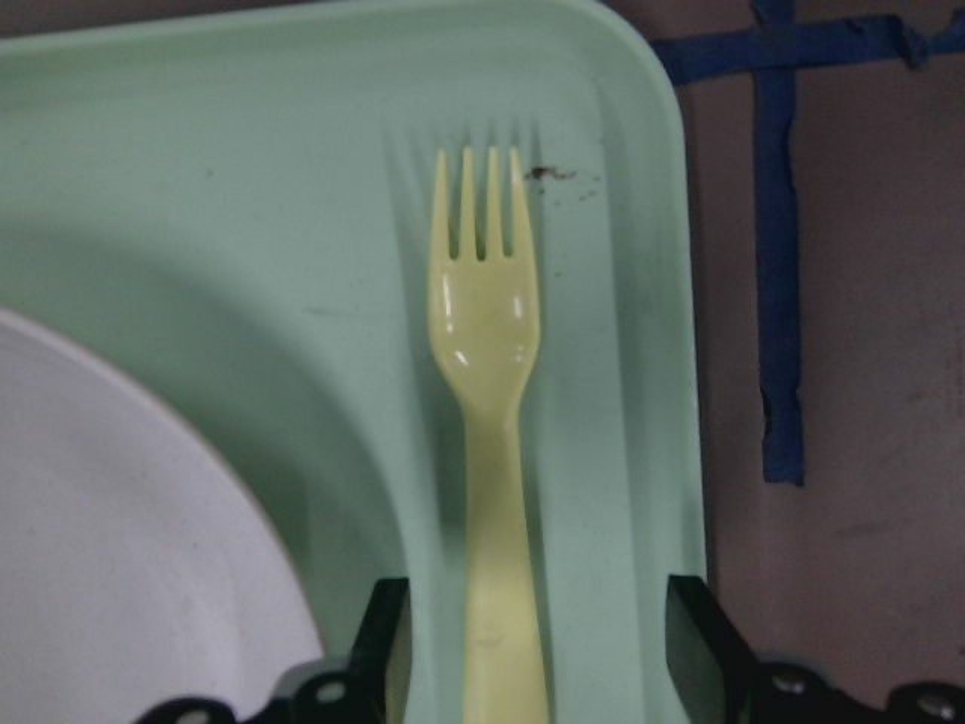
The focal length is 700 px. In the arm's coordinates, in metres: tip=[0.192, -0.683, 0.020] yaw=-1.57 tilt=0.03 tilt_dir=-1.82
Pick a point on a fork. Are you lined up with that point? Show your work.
Fork: at (484, 297)
Spot straight below the gripper: (532, 590)
Gap right in the picture: about -0.011 m
Gap up in the picture: about 0.072 m
Picture right, in the arm's axes = (cos(yaw), sin(yaw)) = (cos(-1.57), sin(-1.57)) = (0.001, -1.000)
Picture up, in the arm's axes = (-sin(yaw), cos(yaw)) = (1.000, 0.001)
Move = gap right * picture right + gap up * picture up = -0.011 * (0.001, -1.000) + 0.072 * (1.000, 0.001) = (0.072, 0.011) m
New position = tip + move = (0.192, -0.683) + (0.072, 0.011) = (0.264, -0.672) m
Length of the move = sqrt(0.072^2 + 0.011^2) = 0.073 m
Lined up (within 0.02 m)? 0.073 >= 0.02, so no
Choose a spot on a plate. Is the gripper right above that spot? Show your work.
Plate: at (153, 589)
Spot straight below the gripper: (532, 590)
Gap right in the picture: about -0.093 m
Gap up in the picture: about 0.004 m
Picture right, in the arm's axes = (cos(yaw), sin(yaw)) = (cos(-1.57), sin(-1.57)) = (0.001, -1.000)
Picture up, in the arm's axes = (-sin(yaw), cos(yaw)) = (1.000, 0.001)
Move = gap right * picture right + gap up * picture up = -0.093 * (0.001, -1.000) + 0.004 * (1.000, 0.001) = (0.004, 0.093) m
New position = tip + move = (0.192, -0.683) + (0.004, 0.093) = (0.196, -0.590) m
Length of the move = sqrt(0.004^2 + 0.093^2) = 0.093 m
Lined up (within 0.02 m)? 0.093 >= 0.02, so no
